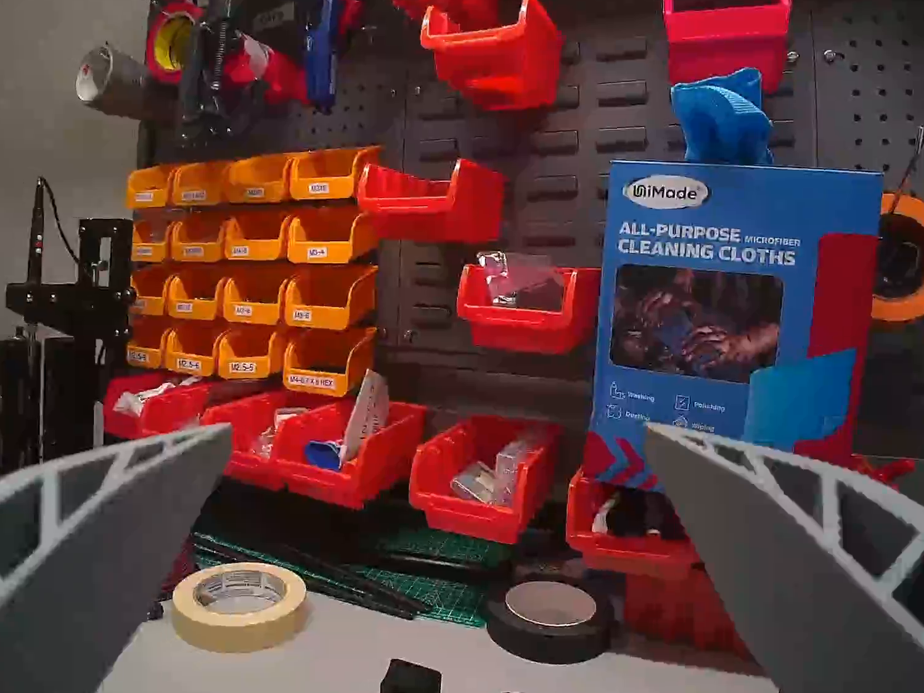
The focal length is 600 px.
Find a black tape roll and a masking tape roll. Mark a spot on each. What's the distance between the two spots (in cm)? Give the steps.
Black tape roll: pixel (538, 618), depth ≈ 48.0 cm
Masking tape roll: pixel (237, 623), depth ≈ 45.1 cm
Offset in the image plane ≈ 24.5 cm
Depth offset = 48.0 - 45.1 = 2.9 cm
Straight-line distance = sqrt(offset in the image plane^2 + depth offset^2) = sqrt(24.5^2 + 2.9^2) = 24.7 cm
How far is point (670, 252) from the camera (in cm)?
41.1
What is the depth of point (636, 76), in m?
0.631
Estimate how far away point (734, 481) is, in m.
0.081
